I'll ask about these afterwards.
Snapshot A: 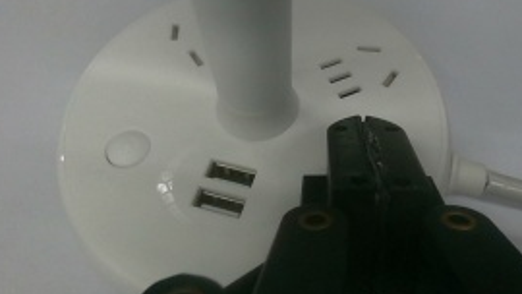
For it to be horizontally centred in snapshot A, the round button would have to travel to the right.
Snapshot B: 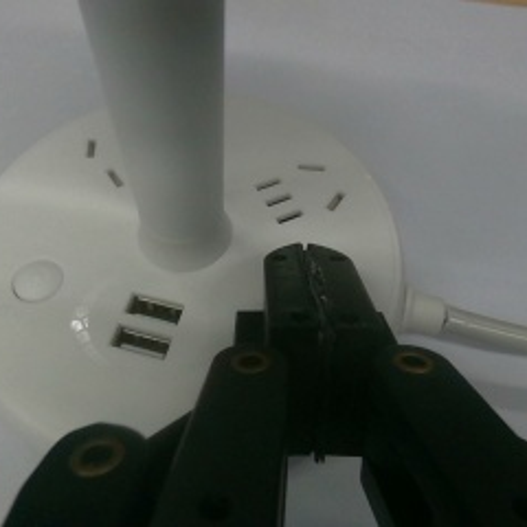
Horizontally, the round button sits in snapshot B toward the left.
